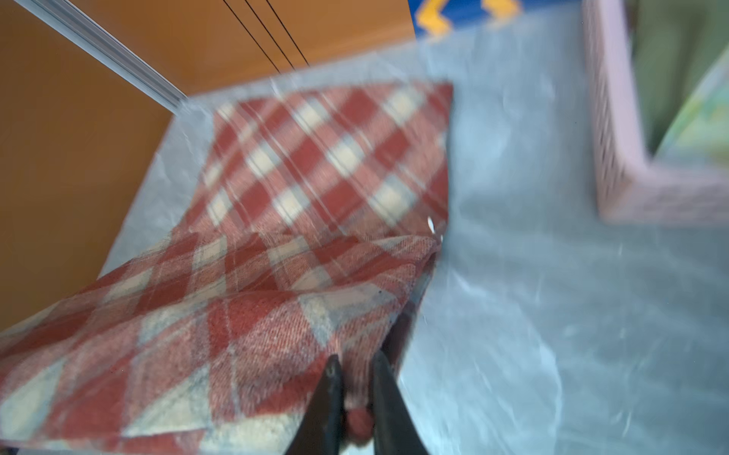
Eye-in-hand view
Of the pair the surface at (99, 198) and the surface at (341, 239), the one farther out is the surface at (99, 198).
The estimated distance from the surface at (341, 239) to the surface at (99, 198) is 61 centimeters.
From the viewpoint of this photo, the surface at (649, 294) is 18 centimeters away.
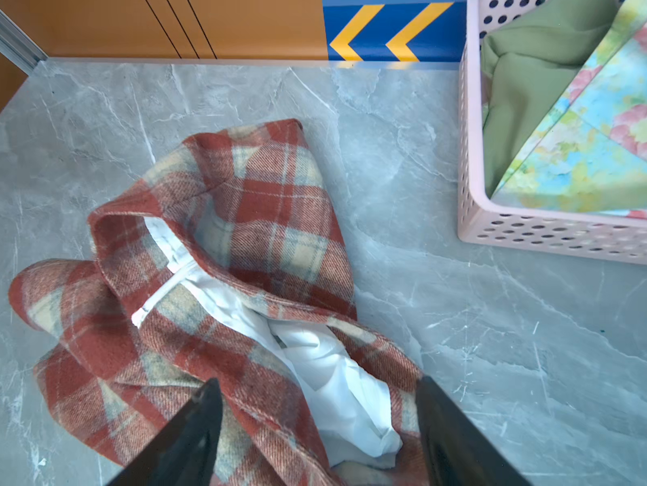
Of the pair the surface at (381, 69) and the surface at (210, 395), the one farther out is the surface at (381, 69).
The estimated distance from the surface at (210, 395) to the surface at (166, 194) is 17 centimeters.
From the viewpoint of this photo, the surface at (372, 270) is 28 centimeters away.
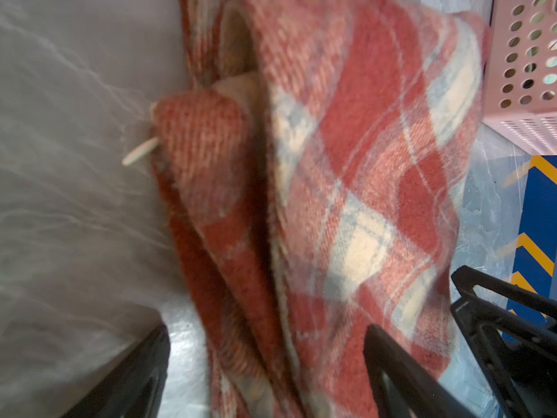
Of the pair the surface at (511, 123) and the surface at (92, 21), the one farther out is the surface at (511, 123).
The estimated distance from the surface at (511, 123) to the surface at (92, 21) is 39 centimeters.
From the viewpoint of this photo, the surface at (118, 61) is 8 centimeters away.
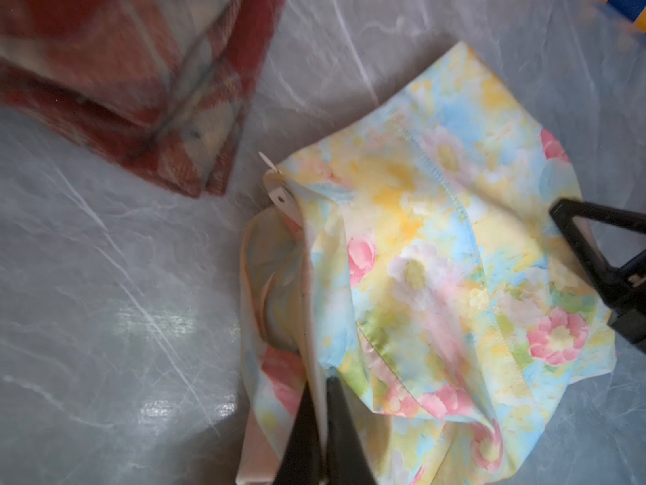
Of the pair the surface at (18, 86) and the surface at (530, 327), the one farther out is the surface at (530, 327).
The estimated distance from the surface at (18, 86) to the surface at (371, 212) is 17 centimeters.
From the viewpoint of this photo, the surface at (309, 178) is 16 centimeters away.
